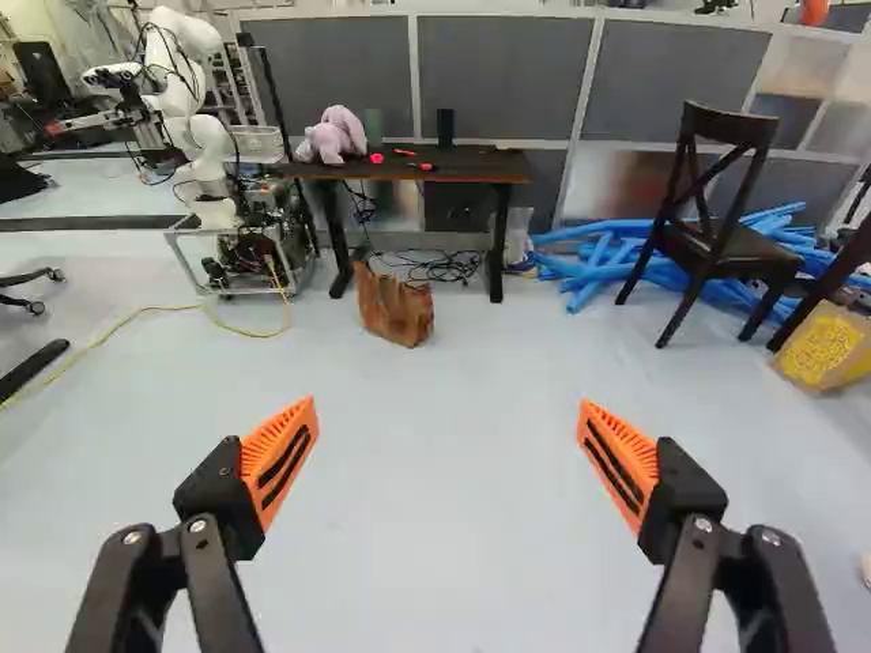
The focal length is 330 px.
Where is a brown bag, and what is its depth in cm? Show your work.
Location: (395, 306)
Edge pixels: (357, 292), (432, 322)
Size in the image = sqrt((432 - 357)^2 + (322 - 292)^2) = 81 px
Actual size ≈ 36.9 cm
Depth = focal length * actual size / size in the image = 330 * 36.9 / 81 = 150.3 cm
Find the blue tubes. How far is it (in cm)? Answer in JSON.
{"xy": [594, 260], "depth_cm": 177.8}
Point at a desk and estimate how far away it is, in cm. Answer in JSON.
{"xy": [478, 169], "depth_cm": 137.7}
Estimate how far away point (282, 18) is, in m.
1.471
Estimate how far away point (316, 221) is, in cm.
210.2
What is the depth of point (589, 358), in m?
1.413
